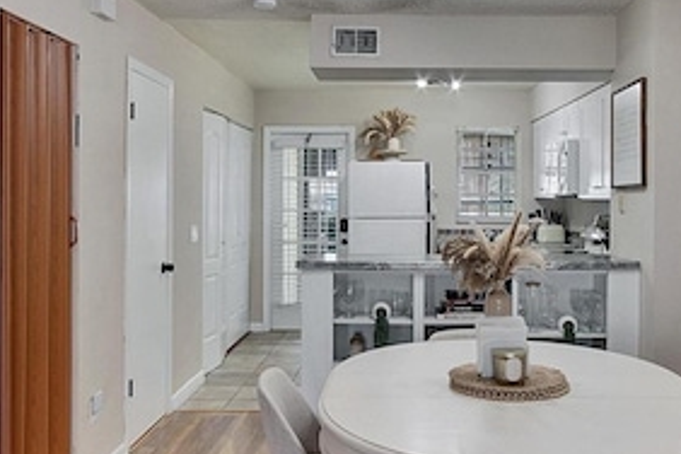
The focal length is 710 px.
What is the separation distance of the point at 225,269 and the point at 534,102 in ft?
10.6

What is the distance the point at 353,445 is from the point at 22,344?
1619 millimetres

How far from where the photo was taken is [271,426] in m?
2.17

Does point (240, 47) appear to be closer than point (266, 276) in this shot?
Yes

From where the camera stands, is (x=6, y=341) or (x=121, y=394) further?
(x=121, y=394)

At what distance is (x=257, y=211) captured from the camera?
7120 mm

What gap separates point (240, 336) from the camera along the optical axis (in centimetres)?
684

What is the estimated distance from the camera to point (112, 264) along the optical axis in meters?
3.70

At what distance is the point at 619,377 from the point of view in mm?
2380

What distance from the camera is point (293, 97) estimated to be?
7054 millimetres

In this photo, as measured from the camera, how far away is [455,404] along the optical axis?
211cm

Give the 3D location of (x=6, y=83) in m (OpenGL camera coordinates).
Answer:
(-1.20, 0.53, -2.68)

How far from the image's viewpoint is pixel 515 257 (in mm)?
2225

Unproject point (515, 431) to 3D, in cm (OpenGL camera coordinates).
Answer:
(47, -53, -187)

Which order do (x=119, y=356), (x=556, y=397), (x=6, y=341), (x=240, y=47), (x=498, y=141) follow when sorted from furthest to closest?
(x=498, y=141), (x=240, y=47), (x=119, y=356), (x=6, y=341), (x=556, y=397)

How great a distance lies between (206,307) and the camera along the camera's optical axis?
569 cm

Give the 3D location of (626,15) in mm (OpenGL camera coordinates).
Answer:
(1625, 1197, -3802)

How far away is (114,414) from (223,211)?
256 centimetres

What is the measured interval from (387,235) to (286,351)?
2110 mm

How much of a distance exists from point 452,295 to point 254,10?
6.51 feet

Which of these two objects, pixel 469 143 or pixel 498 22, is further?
pixel 469 143

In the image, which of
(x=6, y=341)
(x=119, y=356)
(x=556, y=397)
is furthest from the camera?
(x=119, y=356)

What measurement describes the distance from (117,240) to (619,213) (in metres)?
2.75
